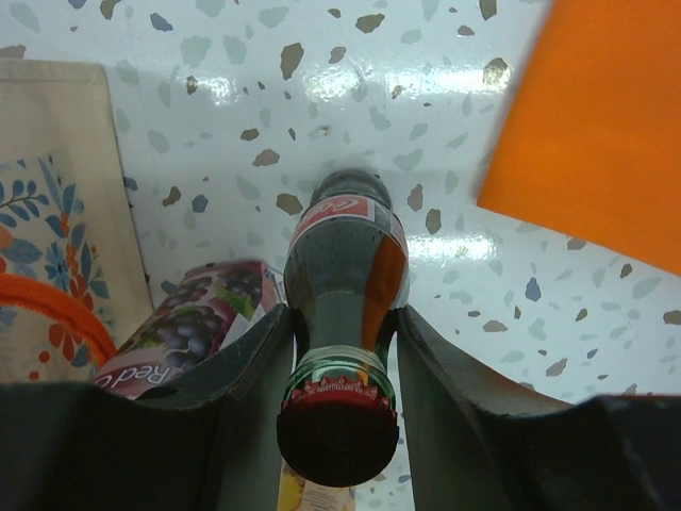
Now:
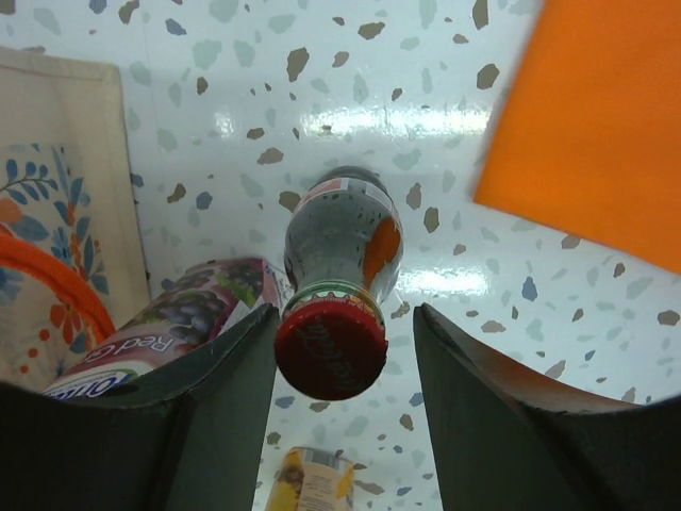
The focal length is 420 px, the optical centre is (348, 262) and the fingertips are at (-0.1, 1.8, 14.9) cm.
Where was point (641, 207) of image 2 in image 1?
[651, 211]
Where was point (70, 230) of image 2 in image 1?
[65, 241]
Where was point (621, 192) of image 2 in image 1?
[632, 196]
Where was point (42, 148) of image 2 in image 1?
[28, 163]
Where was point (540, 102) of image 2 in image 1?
[549, 102]
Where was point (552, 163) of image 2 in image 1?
[560, 166]
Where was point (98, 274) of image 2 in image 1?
[97, 279]
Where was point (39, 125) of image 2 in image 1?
[24, 137]
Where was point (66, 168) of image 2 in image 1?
[56, 178]
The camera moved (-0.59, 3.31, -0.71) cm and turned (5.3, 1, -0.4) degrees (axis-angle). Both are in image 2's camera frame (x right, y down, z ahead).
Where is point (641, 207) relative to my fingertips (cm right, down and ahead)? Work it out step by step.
In image 1: (651, 211)
Lens distortion: small
Corrected for the turn = (651, 211) rotated by (-5.3, -1, 0.4) degrees = (638, 253)
Shift in y = 253 - 207 = 46 px
Pixels from centre = 253 - 262 = -9 px
Depth = (focal length * move down - pixels from centre * move ahead) / shift = (420 * 3.31 - (-9) * (-0.71)) / 46 = (1390.2 - 6.39) / 46 = 1383.81 / 46 = 30.1 cm
Right of the camera ~ 21.3 cm
Down from the camera ~ -4.0 cm
Offset = (right, down, depth) - fingertips = (21.3, -4.0, 30.1) - (-0.1, 1.8, 14.9) = (21.4, -5.8, 15.2) cm
Would the fingertips close on that exact spot? no
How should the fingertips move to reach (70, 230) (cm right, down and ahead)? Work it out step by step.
In image 1: (65, 241)
Lens distortion: small
Corrected for the turn = (65, 241) rotated by (-5.3, -1, 0.4) degrees = (54, 278)
Shift in y = 278 - 230 = 48 px
Pixels from centre = 278 - 262 = 16 px
Depth = (focal length * move down - pixels from centre * move ahead) / shift = (420 * 3.31 - 16 * (-0.71)) / 48 = (1390.2 - (-11.36)) / 48 = 1401.56 / 48 = 29.2 cm
Right of the camera ~ -19.6 cm
Down from the camera ~ -2.2 cm
Offset = (right, down, depth) - fingertips = (-19.6, -2.2, 29.2) - (-0.1, 1.8, 14.9) = (-19.5, -4.0, 14.3) cm
Would the fingertips close on that exact spot? no
